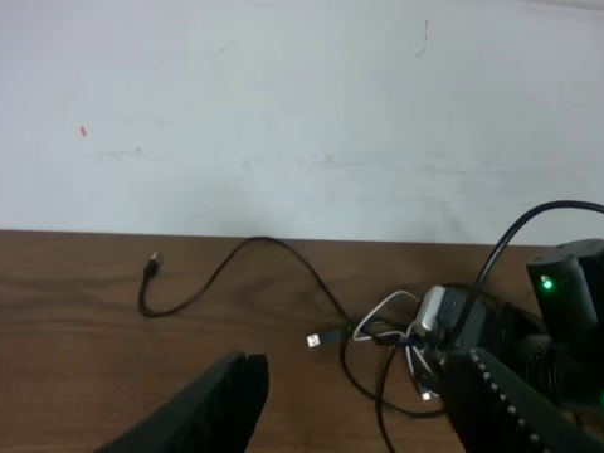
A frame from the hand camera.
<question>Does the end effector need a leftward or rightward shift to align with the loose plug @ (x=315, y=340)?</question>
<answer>Left</answer>
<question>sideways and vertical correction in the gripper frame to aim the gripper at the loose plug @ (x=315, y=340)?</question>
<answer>Left: 5.2 centimetres and down: 27.1 centimetres</answer>
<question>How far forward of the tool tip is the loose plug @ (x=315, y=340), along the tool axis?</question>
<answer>31.6 centimetres</answer>
